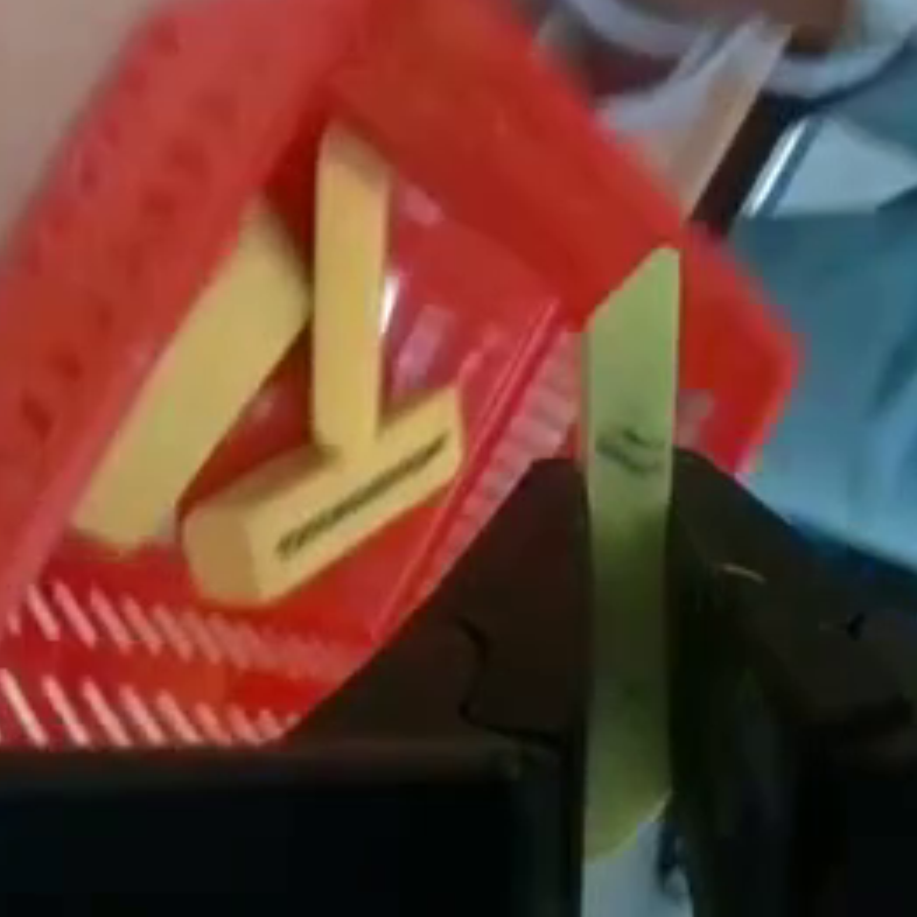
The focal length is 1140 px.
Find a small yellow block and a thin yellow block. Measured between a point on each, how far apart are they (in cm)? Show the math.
Small yellow block: pixel (295, 516), depth ≈ 20.4 cm
Thin yellow block: pixel (351, 173), depth ≈ 19.1 cm
Gap across the image ≈ 6.1 cm
Depth gap = 20.4 − 19.1 = 1.3 cm
Distance = √(gap across the image² + depth gap²) = √(6.1² + 1.3²) = 6.2 cm
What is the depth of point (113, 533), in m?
0.186
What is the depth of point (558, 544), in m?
0.083
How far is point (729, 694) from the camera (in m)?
0.071
